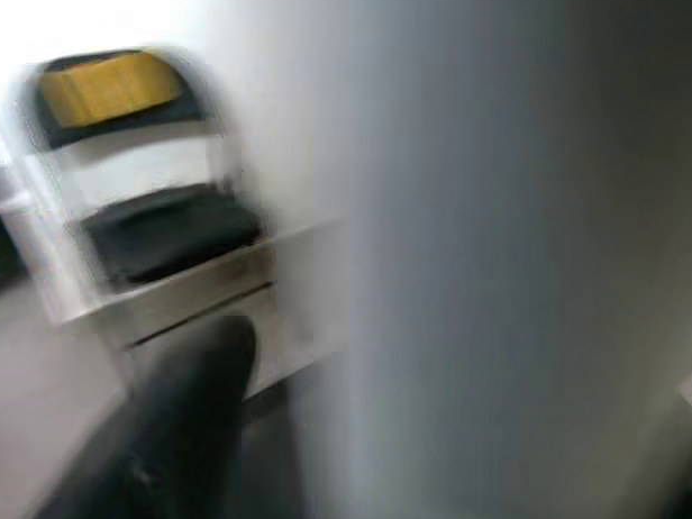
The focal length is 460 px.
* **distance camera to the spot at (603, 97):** 32 mm
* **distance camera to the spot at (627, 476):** 57 mm
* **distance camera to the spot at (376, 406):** 64 mm
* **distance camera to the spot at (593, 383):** 48 mm
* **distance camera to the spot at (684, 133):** 37 mm
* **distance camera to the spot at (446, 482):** 63 mm
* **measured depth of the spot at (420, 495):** 65 mm
